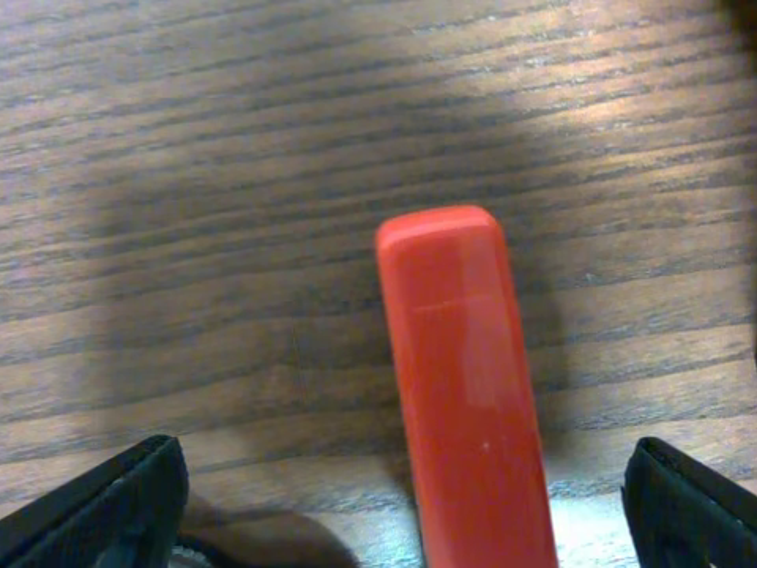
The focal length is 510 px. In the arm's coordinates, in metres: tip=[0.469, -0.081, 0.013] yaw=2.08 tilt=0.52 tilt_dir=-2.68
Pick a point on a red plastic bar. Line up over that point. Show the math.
Red plastic bar: pixel (462, 379)
Spot straight below the gripper: (397, 466)
Error right in the image ≈ 0.008 m
Error up in the image ≈ 0.019 m
Image right, in the arm's axes = (cos(yaw), sin(yaw)) = (cos(2.08), sin(2.08)) = (-0.487, 0.873)
Image up, in the arm's axes = (-sin(yaw), cos(yaw)) = (-0.873, -0.487)
Move = error right × image right + error up × image up = 0.008 × (-0.487, 0.873) + 0.019 × (-0.873, -0.487) = (-0.020, -0.002) m
Target = tip + move = (0.469, -0.081) + (-0.020, -0.002) = (0.449, -0.083) m
Distance to move = √((-0.020)² + (-0.002)²) = 0.02010 m
Lined up before moving (within 0.02 m)? 0.02010 ≥ 0.02, so no
